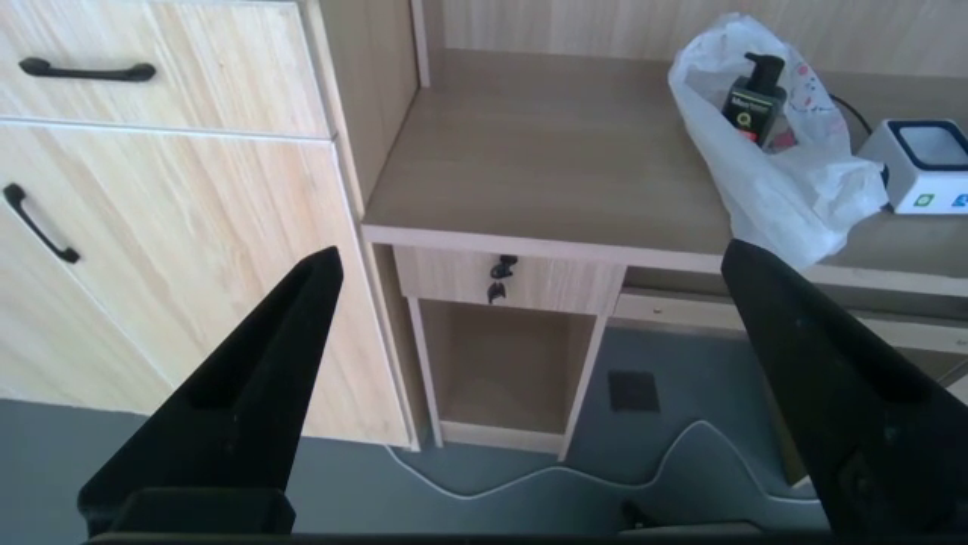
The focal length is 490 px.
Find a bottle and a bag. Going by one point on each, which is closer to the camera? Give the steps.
Bottle: pixel (758, 97), depth ≈ 56.2 cm
Bag: pixel (797, 191), depth ≈ 47.0 cm
Comparison: 47.0 < 56.2
Closer to the camera: bag
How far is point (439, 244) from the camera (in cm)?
54.1
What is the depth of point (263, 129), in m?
0.456
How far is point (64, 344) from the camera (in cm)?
79.0
